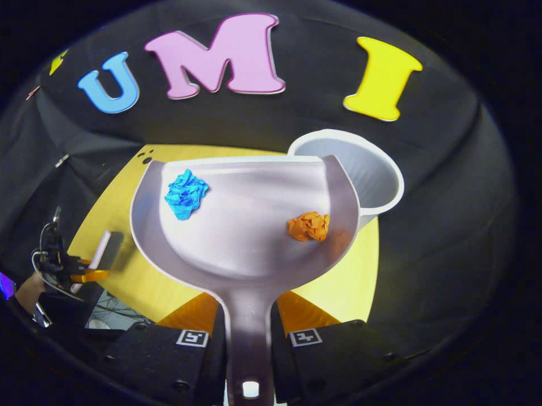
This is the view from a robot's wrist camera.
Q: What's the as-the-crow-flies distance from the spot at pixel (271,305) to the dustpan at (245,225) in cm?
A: Roughly 8.7 cm.
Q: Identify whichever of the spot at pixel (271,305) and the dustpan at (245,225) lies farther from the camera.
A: The dustpan at (245,225).
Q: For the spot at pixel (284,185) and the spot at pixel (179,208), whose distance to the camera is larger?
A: The spot at pixel (284,185).
